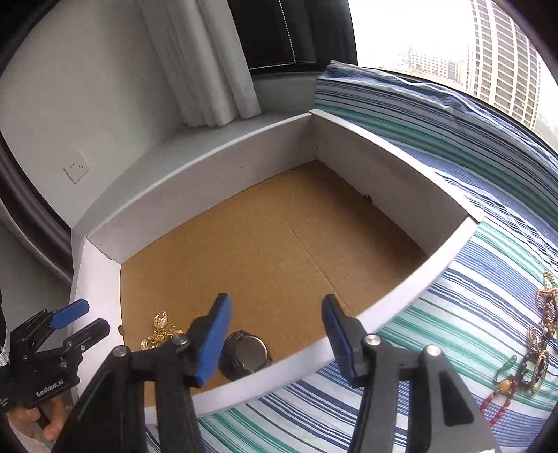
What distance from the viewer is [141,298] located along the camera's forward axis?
0.928 feet

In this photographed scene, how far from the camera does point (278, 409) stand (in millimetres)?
171

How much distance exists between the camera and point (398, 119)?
0.364 meters

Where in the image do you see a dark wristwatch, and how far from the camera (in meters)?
(246, 355), 0.203 meters

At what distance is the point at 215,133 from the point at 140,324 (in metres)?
0.585

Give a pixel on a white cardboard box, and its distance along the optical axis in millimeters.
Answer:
(209,174), 319 millimeters

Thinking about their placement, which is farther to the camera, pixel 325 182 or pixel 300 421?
pixel 325 182

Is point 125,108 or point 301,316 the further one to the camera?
point 125,108

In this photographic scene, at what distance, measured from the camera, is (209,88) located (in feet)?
1.693

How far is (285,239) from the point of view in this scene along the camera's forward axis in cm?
29.4

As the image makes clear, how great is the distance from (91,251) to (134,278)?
3.94 inches

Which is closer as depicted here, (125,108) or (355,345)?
(355,345)

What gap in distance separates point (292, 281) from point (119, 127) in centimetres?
83.4

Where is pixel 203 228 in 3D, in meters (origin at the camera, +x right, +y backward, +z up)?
(-0.120, -0.340, 0.020)

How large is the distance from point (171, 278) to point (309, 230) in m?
0.217

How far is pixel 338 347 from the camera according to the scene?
82mm

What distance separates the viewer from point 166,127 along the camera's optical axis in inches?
28.21

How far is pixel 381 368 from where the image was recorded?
5.8 cm

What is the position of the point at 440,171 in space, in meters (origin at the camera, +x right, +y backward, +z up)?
(0.321, -0.313, 0.135)
